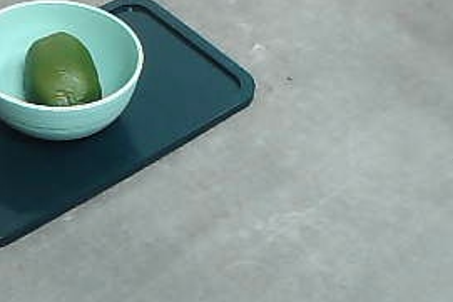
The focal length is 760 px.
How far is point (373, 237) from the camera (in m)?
0.537
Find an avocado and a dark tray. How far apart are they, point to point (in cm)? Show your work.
Avocado: at (57, 72), depth: about 53.7 cm
Dark tray: at (14, 181), depth: about 52.6 cm
Offset in the image plane: about 8.2 cm
Depth offset = 53.7 - 52.6 = 1.1 cm
Straight-line distance = sqrt(offset in the image plane^2 + depth offset^2) = sqrt(8.2^2 + 1.1^2) = 8.3 cm
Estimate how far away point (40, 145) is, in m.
0.552
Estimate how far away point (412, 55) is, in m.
0.686
